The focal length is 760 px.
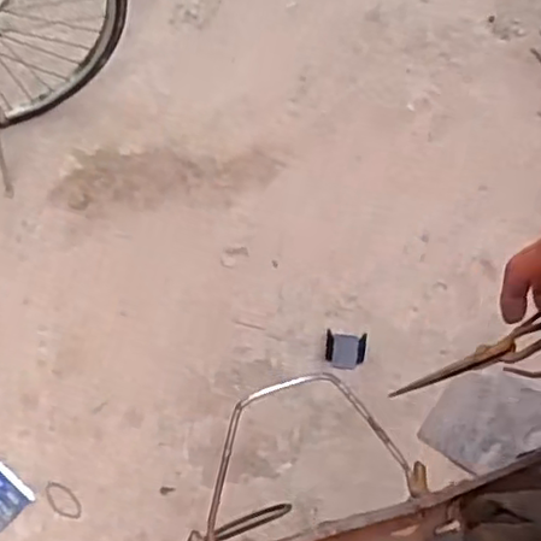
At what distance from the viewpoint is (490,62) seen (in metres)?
1.866

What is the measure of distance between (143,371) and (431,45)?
1093 mm

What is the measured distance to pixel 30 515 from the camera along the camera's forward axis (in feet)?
4.287

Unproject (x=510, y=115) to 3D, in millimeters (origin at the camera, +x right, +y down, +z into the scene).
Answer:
(564, -365, 1762)

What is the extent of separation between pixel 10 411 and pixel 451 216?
3.183ft

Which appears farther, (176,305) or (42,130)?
(42,130)

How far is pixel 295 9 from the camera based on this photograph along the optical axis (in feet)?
6.330

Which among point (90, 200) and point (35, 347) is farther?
point (90, 200)

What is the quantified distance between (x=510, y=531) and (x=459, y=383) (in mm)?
857

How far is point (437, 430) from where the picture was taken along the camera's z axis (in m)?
1.369

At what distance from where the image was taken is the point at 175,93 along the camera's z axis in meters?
1.850

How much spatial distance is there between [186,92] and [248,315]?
0.643m

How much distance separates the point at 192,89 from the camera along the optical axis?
1.843 meters

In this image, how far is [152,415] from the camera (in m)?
1.399

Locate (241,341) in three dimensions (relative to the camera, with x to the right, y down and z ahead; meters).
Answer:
(-0.055, 0.138, 1.468)

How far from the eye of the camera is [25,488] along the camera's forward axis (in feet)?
4.371

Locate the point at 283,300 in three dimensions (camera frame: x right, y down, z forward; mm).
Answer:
(27, 61, 1517)

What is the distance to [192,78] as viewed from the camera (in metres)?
1.850

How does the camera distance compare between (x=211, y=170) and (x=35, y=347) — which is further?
(x=211, y=170)

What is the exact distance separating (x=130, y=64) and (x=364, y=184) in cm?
64.0

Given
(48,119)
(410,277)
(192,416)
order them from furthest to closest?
1. (48,119)
2. (410,277)
3. (192,416)

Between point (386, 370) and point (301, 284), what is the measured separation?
25.1cm

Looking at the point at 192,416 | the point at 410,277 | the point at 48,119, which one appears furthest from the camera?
the point at 48,119
